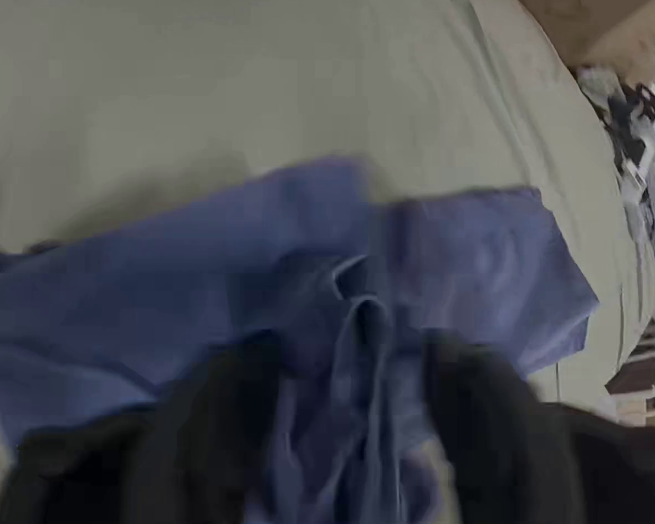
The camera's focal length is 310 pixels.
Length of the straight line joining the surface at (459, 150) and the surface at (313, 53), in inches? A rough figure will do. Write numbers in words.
six inches
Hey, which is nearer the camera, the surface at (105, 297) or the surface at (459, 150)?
the surface at (105, 297)
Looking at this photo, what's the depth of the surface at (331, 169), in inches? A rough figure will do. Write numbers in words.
eight inches
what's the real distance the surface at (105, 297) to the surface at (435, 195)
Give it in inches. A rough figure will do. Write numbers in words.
nine inches
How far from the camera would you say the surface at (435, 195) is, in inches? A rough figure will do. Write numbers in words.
nine inches
